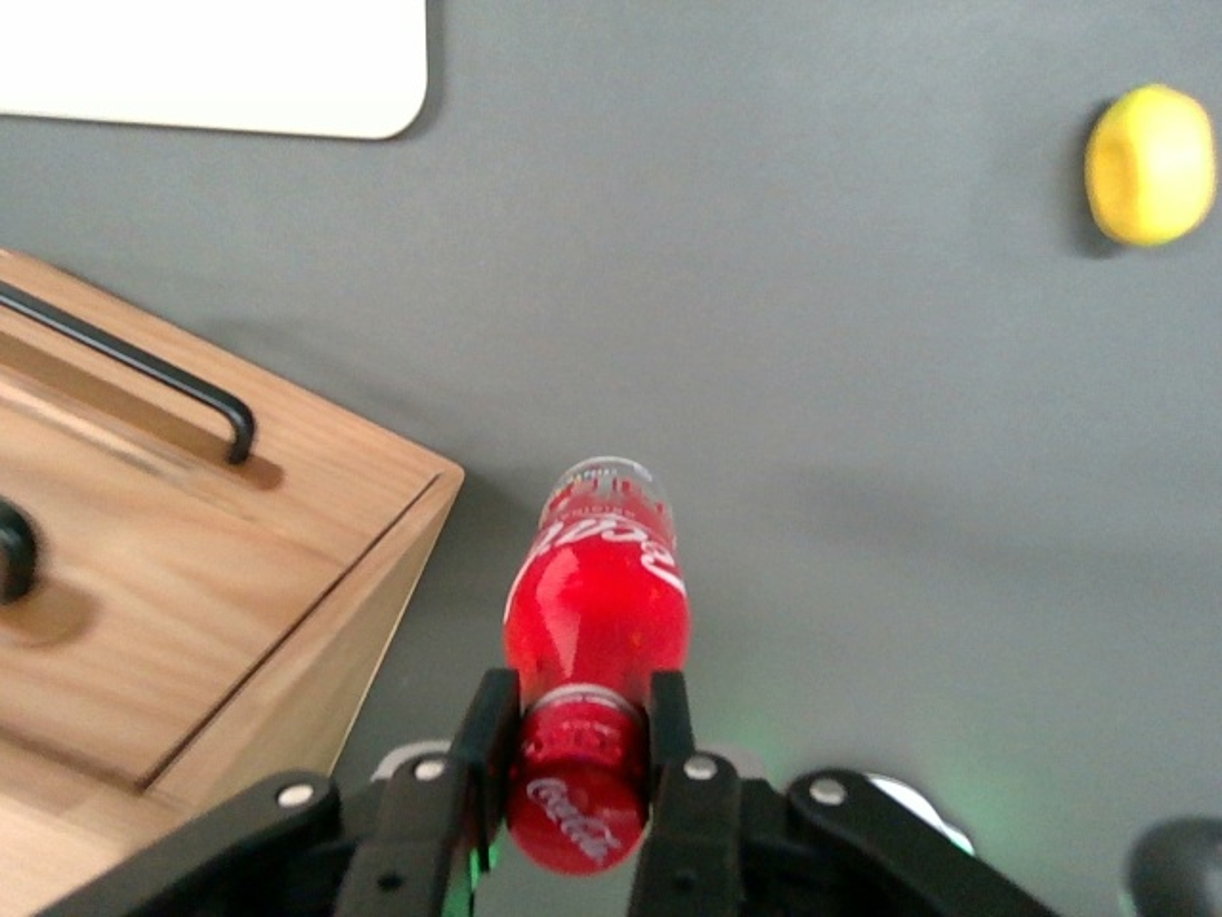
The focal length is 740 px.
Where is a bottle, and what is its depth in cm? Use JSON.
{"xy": [592, 593], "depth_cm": 18.4}
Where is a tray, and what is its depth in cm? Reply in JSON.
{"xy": [230, 67], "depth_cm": 43.5}
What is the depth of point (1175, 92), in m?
0.391
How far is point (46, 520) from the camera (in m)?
0.300
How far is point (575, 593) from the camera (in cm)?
18.4
